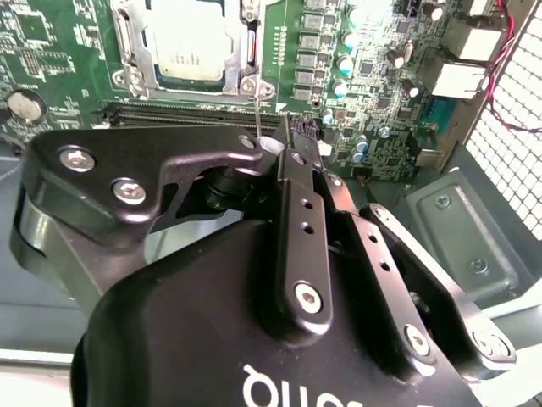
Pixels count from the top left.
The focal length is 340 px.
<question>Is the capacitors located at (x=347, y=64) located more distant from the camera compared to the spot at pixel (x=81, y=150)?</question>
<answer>Yes.</answer>
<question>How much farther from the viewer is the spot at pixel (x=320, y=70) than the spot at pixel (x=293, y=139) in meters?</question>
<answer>0.057 m.</answer>
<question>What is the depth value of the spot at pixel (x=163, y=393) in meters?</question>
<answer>0.048 m.</answer>
